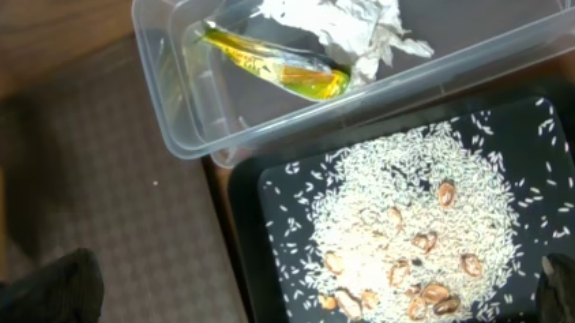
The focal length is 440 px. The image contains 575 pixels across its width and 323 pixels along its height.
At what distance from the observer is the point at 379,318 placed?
0.36 m

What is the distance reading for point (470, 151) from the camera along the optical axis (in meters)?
0.34

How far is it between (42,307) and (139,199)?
1.199ft

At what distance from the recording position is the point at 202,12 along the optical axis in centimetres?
36.9

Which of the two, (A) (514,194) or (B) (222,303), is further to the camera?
(B) (222,303)

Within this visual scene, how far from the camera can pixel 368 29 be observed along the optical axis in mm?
337

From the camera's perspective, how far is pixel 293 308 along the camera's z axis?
38.2 centimetres

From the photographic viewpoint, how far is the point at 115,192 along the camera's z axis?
17.27 inches

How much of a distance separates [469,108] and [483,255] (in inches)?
4.48

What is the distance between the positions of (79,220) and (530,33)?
1.403ft

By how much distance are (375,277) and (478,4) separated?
0.768 ft

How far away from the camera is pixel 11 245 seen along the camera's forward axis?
477 millimetres

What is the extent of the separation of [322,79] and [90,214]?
0.27m

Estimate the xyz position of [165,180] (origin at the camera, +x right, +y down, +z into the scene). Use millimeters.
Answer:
(-113, 17, 421)

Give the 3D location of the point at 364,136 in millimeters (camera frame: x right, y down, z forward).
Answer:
(64, -21, 362)

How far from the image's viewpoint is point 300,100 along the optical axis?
38.1 centimetres

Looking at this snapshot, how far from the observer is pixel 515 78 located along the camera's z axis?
32.7 centimetres

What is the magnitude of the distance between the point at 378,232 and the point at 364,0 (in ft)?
0.61

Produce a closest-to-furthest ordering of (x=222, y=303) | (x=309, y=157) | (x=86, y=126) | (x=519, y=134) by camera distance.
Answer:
(x=519, y=134), (x=309, y=157), (x=222, y=303), (x=86, y=126)

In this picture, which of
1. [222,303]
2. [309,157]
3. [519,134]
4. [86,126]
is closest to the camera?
[519,134]

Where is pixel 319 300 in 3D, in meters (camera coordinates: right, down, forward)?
(0.027, 0.115, 0.375)

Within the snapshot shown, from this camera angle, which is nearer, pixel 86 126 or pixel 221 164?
pixel 221 164

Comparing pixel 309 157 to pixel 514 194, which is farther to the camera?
pixel 309 157
